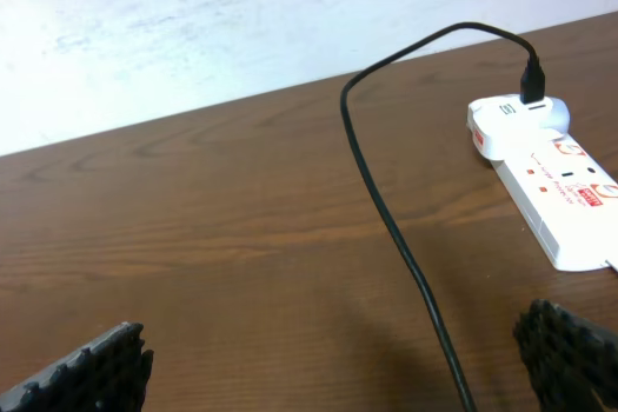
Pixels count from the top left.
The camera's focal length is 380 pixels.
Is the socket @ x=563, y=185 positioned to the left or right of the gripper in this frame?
Right.
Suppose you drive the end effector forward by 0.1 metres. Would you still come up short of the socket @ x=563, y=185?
Yes.
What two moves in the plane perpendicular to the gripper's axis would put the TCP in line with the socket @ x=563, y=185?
0.179 metres to the right; 0.030 metres down.
